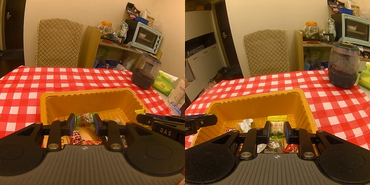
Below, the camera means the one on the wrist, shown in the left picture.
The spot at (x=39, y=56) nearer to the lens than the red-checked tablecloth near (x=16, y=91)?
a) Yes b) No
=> b) No
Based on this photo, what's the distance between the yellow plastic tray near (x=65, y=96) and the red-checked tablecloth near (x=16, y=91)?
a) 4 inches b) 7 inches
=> b) 7 inches
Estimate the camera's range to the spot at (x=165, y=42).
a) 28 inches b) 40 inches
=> b) 40 inches
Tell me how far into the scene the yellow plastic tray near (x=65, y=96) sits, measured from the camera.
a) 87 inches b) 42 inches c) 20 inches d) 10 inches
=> d) 10 inches
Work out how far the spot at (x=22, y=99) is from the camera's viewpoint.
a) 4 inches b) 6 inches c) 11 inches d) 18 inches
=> c) 11 inches
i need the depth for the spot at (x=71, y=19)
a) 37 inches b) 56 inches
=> a) 37 inches
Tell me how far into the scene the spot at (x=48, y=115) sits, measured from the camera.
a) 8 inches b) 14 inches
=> a) 8 inches
